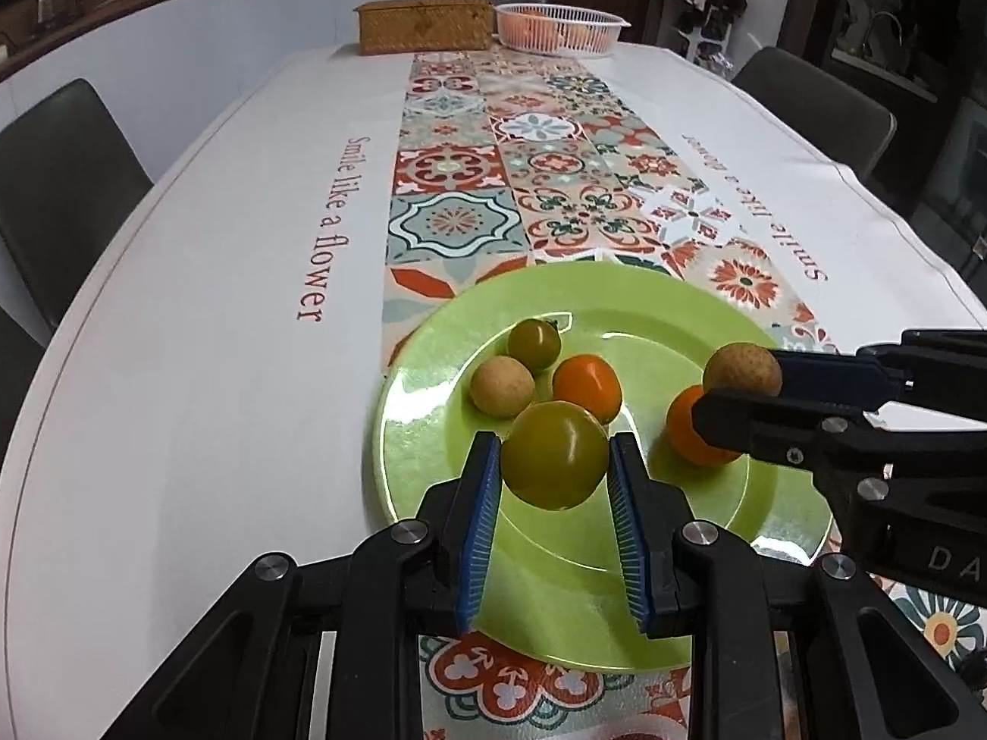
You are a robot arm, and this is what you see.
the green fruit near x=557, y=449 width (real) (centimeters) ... 2.5
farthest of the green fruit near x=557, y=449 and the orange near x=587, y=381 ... orange
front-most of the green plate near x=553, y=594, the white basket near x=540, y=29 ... green plate
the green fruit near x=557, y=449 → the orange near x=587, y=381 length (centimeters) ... 9.5
